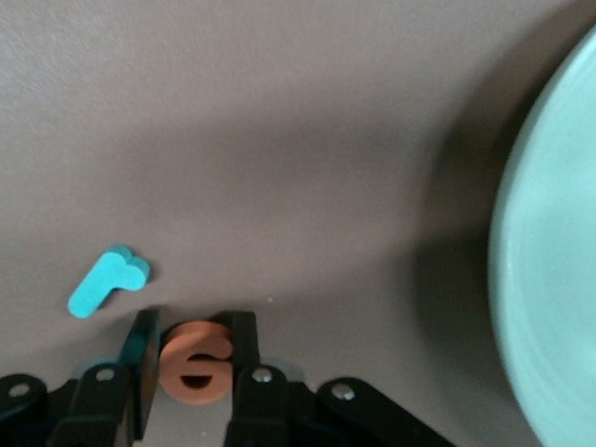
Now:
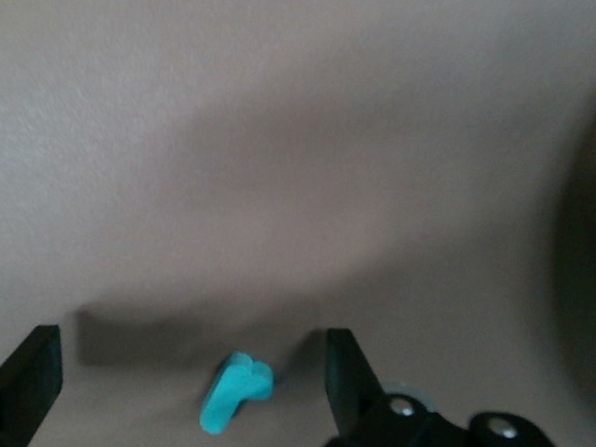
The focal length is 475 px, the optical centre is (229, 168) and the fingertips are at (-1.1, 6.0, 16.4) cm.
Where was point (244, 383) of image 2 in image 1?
[117, 272]
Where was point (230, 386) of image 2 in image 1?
[104, 272]
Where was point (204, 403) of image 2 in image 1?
[77, 285]
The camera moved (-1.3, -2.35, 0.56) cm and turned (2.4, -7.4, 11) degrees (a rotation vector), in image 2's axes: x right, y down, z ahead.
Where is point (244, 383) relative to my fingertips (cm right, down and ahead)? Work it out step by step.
In image 1: (117, 272)
Lens distortion: small
Without the rotation = (117, 272) rotated by (-2.4, 7.4, -11) degrees = (202, 304)
Disparity in y = 304 - 383 = -79 px
Pixels from centre = 304 - 168 = 136 px
Depth = (focal length * move down - pixels from centre * move ahead) / disparity = (475 * (-2.35) - 136 * 0.56) / (-79) = (-1116.25 - 76.16) / (-79) = -1192.41 / (-79) = 15.1 cm
Right of the camera = (x - centre x) * depth / focal length = (244 - 229) * 15.1 / 475 = 0.5 cm
Down from the camera = (y - centre y) * depth / focal length = (383 - 168) * 15.1 / 475 = 6.8 cm
Offset = (right, down, depth) - fingertips = (0.5, 6.8, 15.1) - (-1.1, 6.0, 16.4) = (1.6, 0.8, -1.3) cm
Would the fingertips close on that exact spot? yes
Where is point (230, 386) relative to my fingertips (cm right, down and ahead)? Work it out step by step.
In image 1: (104, 272)
Lens distortion: small
Without the rotation = (104, 272) rotated by (-2.4, 7.4, -11) degrees = (190, 306)
Disparity in y = 306 - 386 = -80 px
Pixels from centre = 306 - 168 = 138 px
Depth = (focal length * move down - pixels from centre * move ahead) / disparity = (475 * (-2.35) - 138 * 0.56) / (-80) = (-1116.25 - 77.28) / (-80) = -1193.53 / (-80) = 14.9 cm
Right of the camera = (x - centre x) * depth / focal length = (230 - 229) * 14.9 / 475 = 0.0 cm
Down from the camera = (y - centre y) * depth / focal length = (386 - 168) * 14.9 / 475 = 6.8 cm
Offset = (right, down, depth) - fingertips = (0.0, 6.8, 14.9) - (-1.1, 6.0, 16.4) = (1.1, 0.8, -1.5) cm
Would the fingertips close on that exact spot? yes
